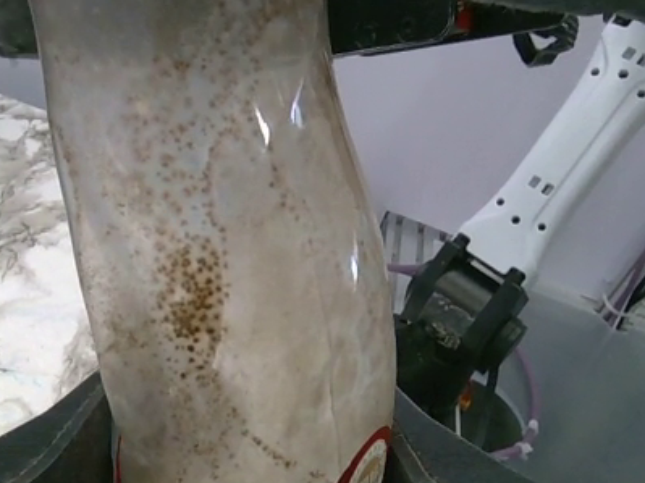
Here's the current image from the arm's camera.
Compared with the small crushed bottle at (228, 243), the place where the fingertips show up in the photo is lower.
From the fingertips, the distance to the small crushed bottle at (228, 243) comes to 7.1 cm.
